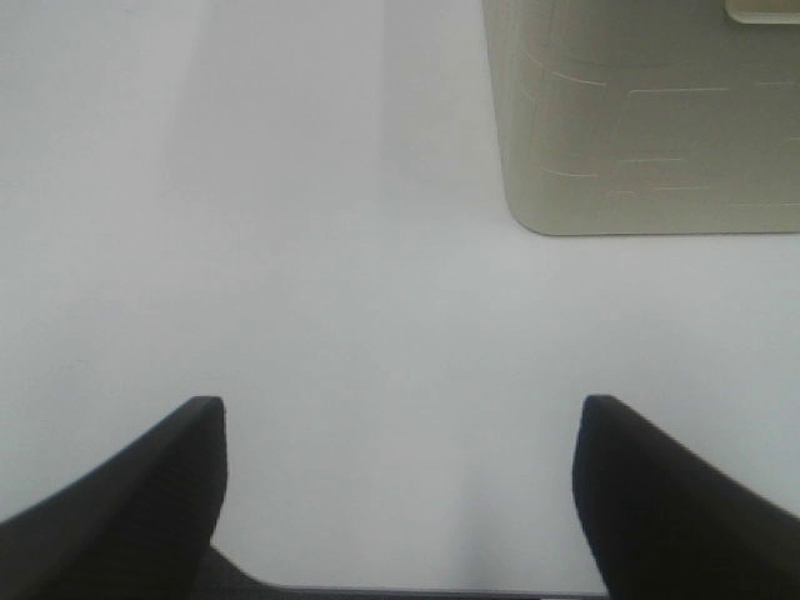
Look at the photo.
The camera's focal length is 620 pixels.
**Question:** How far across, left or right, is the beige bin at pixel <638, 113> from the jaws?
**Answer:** Right by 4.8 inches.

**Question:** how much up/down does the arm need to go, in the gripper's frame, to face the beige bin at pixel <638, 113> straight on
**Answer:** Up by 1.5 inches.

